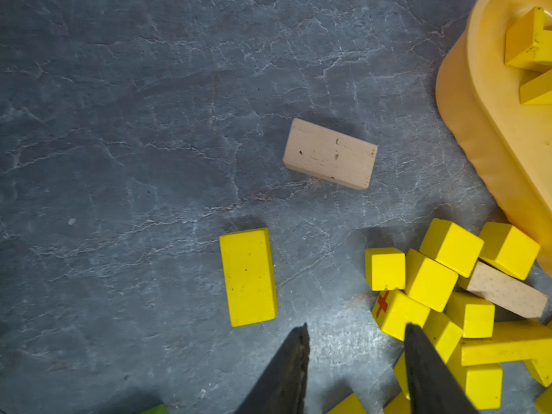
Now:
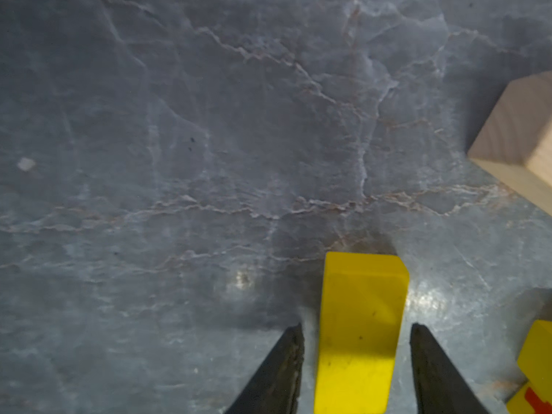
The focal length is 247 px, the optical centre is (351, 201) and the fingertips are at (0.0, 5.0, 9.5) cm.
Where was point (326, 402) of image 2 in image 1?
[237, 316]
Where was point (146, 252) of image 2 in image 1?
[131, 254]
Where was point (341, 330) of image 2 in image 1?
[234, 268]
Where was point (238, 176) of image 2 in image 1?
[173, 204]
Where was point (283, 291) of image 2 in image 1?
[207, 261]
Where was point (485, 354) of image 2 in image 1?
[343, 278]
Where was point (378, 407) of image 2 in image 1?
[269, 314]
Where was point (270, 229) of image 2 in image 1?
[193, 228]
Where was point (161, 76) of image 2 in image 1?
[131, 167]
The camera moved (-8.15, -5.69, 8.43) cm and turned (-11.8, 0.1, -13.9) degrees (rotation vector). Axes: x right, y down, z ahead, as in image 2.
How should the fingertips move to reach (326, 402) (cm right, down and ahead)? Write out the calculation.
In image 1: (237, 316)
Lens distortion: small
With the camera's turn undone = (237, 316) rotated by (11.8, -0.1, 13.9) degrees = (226, 231)
Shift in y = 231 - 402 = -171 px
Pixels from centre = 231 - 201 = 30 px
Depth = (focal length * move down - pixels from centre * move ahead) / shift = (247 * (-5.69) - 30 * 8.43) / (-171) = (-1405.43 - 252.9) / (-171) = -1658.33 / (-171) = 9.7 cm
Right of the camera ~ -1.0 cm
Down from the camera ~ 7.4 cm
From the fingertips = (right, down, depth) - fingertips = (-1.0, 7.4, 9.7) - (0.0, 5.0, 9.5) = (-1.0, 2.4, 0.2) cm
Would the fingertips close on that exact spot? no
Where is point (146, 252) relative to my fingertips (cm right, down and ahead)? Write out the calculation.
In image 1: (131, 254)
Lens distortion: small
With the camera's turn undone = (131, 254) rotated by (11.8, -0.1, 13.9) degrees = (130, 149)
Shift in y = 149 - 252 = -103 px
Pixels from centre = 149 - 201 = -52 px
Depth = (focal length * move down - pixels from centre * move ahead) / shift = (247 * (-5.69) - (-52) * 8.43) / (-103) = (-1405.43 - (-438.36)) / (-103) = -967.07 / (-103) = 9.4 cm
Right of the camera ~ -7.8 cm
Down from the camera ~ 1.8 cm
From the fingertips = (right, down, depth) - fingertips = (-7.8, 1.8, 9.4) - (0.0, 5.0, 9.5) = (-7.8, -3.2, -0.1) cm
Would the fingertips close on that exact spot? no
